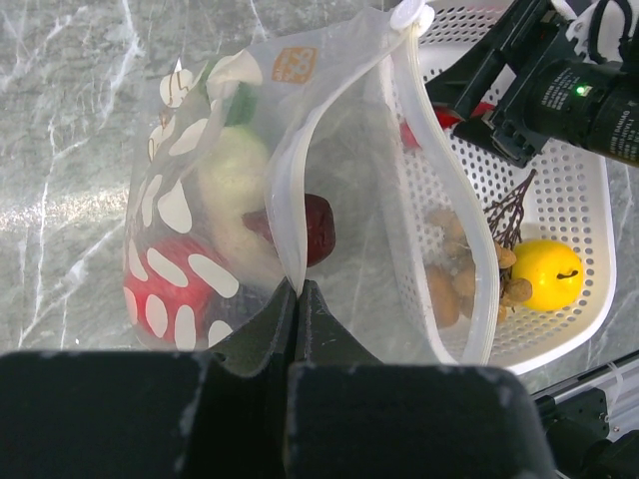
please estimate depth for the spot at (x=598, y=117)
Report lengths in cm. Tell me briefly.
Answer: Around 26.0cm.
Which is nearer to us in this shot, the spot at (x=580, y=365) or the spot at (x=181, y=90)? Answer in a sentence.
Answer: The spot at (x=181, y=90) is the nearer one.
Estimate how far from the lens the spot at (x=307, y=296) is. Report lengths in cm. Answer in a sentence.
Answer: It's about 12.1cm away.
Checking: how far is the spot at (x=317, y=393) from my camera right now, in cm? Tell me briefly.
Answer: Approximately 3.2cm.
Depth reading at the spot at (x=596, y=462), in cm? Tell me briefly.
Answer: Looks like 41.7cm.
how far away is the spot at (x=537, y=208) from the camera in this shot
Report lengths in cm. Tell me briefly.
Answer: Approximately 46.4cm.
